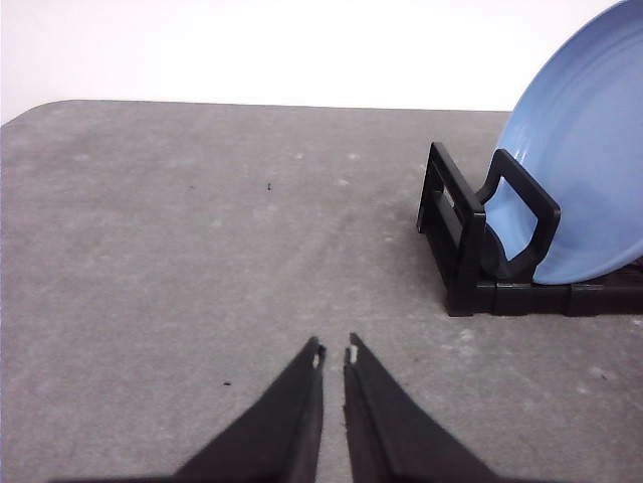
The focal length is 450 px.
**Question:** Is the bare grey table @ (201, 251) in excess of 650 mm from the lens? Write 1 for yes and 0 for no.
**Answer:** 0

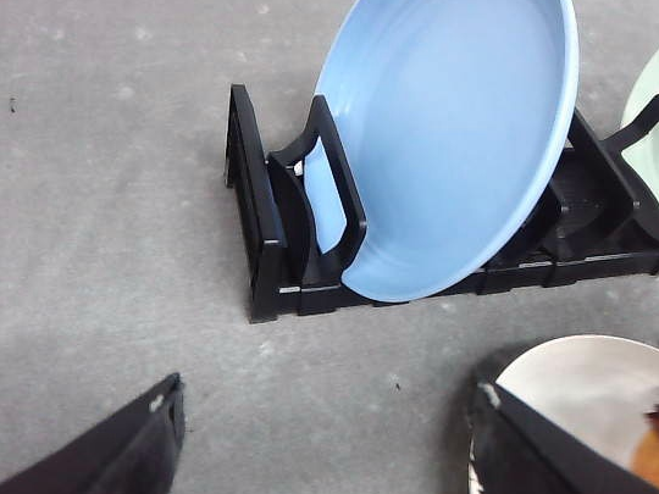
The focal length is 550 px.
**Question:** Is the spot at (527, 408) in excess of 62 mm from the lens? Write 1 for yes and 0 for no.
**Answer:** 1

